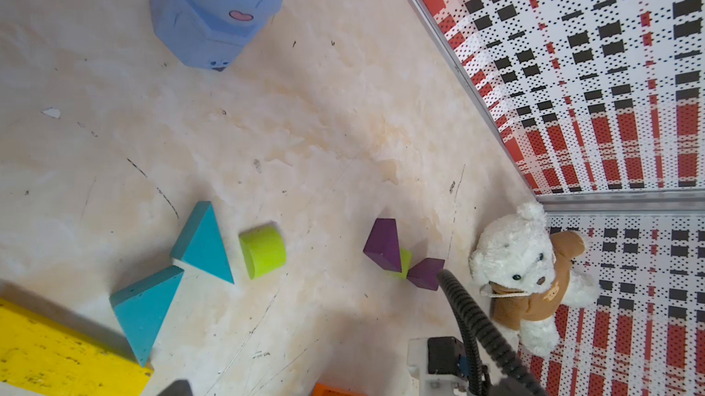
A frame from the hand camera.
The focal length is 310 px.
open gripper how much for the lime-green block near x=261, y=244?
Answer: Roughly 3.3 cm
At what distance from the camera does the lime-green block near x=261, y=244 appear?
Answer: Roughly 24.9 cm
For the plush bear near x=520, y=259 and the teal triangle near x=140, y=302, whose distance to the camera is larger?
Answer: The plush bear
